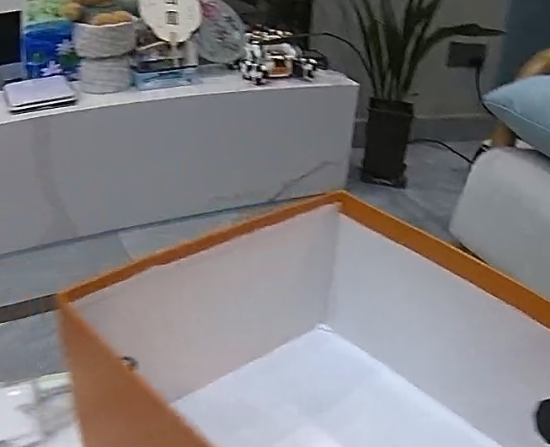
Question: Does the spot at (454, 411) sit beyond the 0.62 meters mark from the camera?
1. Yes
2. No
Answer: 2.

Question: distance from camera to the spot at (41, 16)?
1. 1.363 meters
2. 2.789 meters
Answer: 1.

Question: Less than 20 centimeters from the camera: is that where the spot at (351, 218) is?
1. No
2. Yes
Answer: 1.

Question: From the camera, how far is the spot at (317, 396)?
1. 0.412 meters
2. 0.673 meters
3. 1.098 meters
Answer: 1.

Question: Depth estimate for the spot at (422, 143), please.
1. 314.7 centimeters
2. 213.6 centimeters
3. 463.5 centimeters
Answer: 2.

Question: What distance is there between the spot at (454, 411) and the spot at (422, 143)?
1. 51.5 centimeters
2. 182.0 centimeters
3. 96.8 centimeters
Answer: 2.

